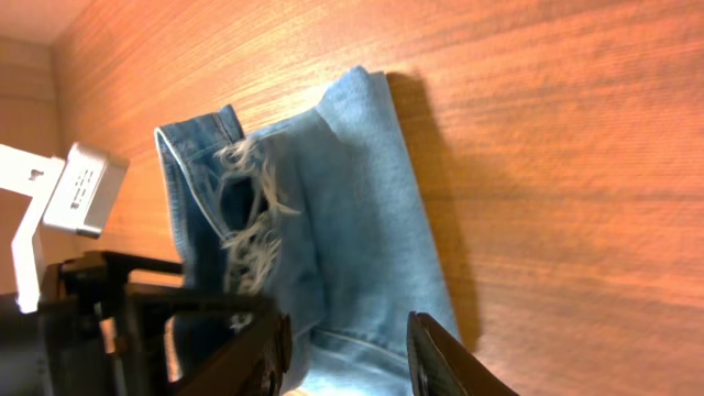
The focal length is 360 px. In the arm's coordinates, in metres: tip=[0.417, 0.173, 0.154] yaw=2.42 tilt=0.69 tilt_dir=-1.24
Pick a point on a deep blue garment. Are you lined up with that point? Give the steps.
Deep blue garment: pixel (355, 274)
Where the gripper would land if lowered vertically: (500, 230)
Gap right in the image ≈ -0.097 m
Gap up in the image ≈ -0.043 m
Image right, in the arm's axes = (cos(yaw), sin(yaw)) = (cos(2.42), sin(2.42)) = (-0.751, 0.661)
Image up, in the arm's axes = (-sin(yaw), cos(yaw)) = (-0.661, -0.751)
Move = gap right × image right + gap up × image up = -0.097 × (-0.751, 0.661) + (-0.043) × (-0.661, -0.751) = (0.101, -0.032) m
Target = tip + move = (0.417, 0.173) + (0.101, -0.032) = (0.518, 0.141) m
Distance to move = √(0.101² + (-0.032)²) = 0.106 m
Lined up (within 0.02 m)? 0.106 ≥ 0.02, so no
